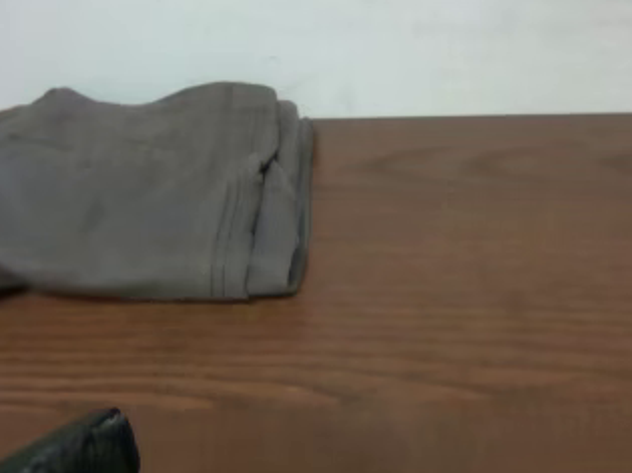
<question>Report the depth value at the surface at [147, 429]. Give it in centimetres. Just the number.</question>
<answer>33.0</answer>
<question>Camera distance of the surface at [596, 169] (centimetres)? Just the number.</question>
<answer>48.9</answer>
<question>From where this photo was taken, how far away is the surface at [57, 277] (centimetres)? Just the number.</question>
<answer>39.8</answer>
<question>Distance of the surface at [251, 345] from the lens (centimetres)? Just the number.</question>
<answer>37.0</answer>
